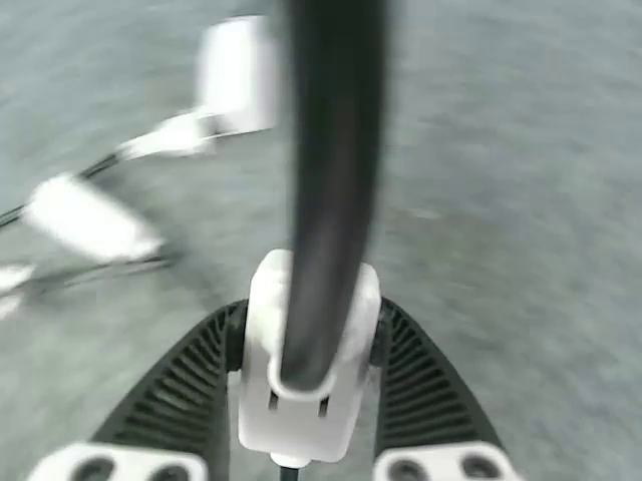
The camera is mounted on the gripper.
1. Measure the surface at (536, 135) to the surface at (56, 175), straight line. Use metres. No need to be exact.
Approx. 0.26 metres.
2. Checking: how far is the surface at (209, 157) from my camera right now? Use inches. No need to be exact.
Approx. 10 inches.
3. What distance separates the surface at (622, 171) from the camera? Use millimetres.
Approx. 241 millimetres.
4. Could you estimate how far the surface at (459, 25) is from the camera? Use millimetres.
Approx. 262 millimetres.
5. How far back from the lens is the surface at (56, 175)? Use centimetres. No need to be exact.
Approx. 25 centimetres.
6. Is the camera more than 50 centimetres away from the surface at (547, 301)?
Nope.
